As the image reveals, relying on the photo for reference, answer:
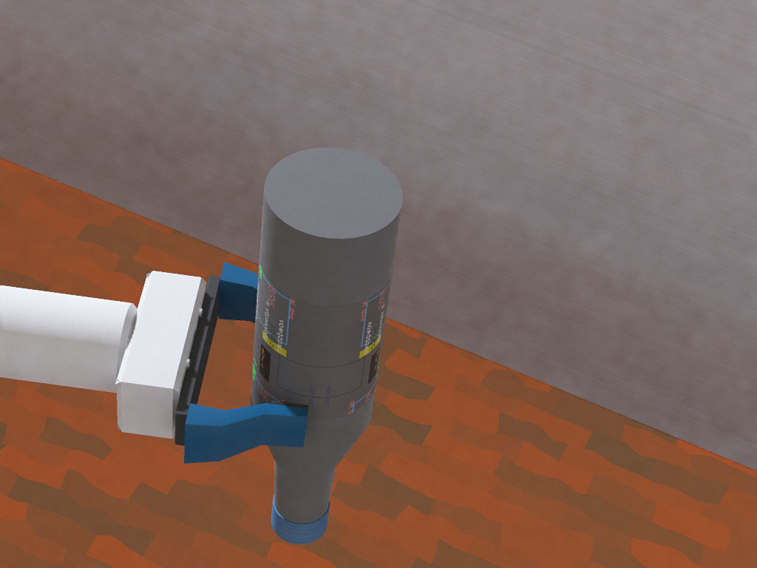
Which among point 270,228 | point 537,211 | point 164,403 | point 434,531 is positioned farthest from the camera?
point 537,211

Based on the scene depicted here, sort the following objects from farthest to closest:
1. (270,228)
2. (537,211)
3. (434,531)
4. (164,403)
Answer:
(537,211) → (434,531) → (164,403) → (270,228)

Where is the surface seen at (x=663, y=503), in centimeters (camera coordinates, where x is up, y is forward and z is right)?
(-14.4, 103.5, 18.7)

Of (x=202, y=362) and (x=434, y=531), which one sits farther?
(x=434, y=531)

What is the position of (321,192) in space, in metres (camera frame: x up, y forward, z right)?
(0.039, 0.679, -0.024)

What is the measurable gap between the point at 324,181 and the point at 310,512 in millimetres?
206

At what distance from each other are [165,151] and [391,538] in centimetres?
46.2

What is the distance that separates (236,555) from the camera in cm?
100.8

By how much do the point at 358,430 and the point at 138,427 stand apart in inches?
4.10

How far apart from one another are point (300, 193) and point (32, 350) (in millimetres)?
158

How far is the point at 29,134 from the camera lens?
4.650 ft

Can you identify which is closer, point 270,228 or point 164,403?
point 270,228

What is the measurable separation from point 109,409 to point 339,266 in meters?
0.427

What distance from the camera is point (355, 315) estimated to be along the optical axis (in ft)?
2.278

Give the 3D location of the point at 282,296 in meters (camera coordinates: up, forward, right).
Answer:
(-0.006, 0.691, -0.042)

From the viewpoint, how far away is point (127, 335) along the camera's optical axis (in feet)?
2.433

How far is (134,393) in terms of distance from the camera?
28.52 inches

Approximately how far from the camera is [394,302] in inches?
54.53

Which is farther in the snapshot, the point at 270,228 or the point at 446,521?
the point at 446,521

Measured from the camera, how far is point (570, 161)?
1.097m

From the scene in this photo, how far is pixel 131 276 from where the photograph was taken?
1103 millimetres

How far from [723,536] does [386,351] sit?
0.254 m

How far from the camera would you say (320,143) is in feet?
3.995
